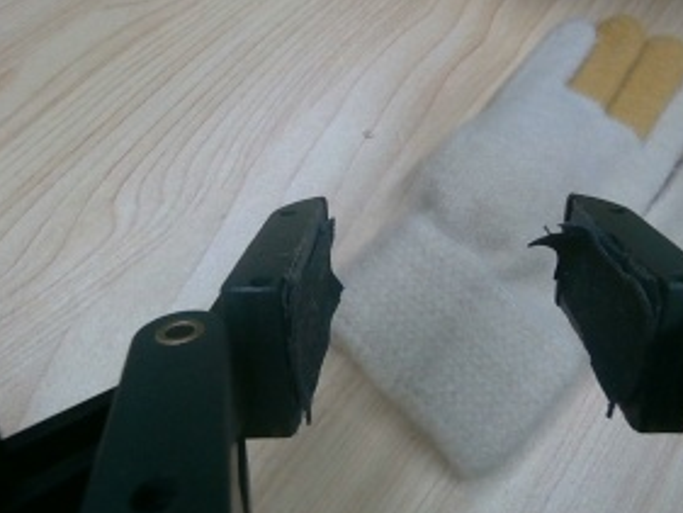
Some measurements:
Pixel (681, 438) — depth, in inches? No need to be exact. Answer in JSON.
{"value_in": 6}
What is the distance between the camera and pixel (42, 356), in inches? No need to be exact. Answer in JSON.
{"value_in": 7}
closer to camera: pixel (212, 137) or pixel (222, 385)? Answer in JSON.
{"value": "pixel (222, 385)"}
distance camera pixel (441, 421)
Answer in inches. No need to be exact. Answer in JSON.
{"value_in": 6}
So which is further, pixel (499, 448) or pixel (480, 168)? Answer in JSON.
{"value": "pixel (480, 168)"}
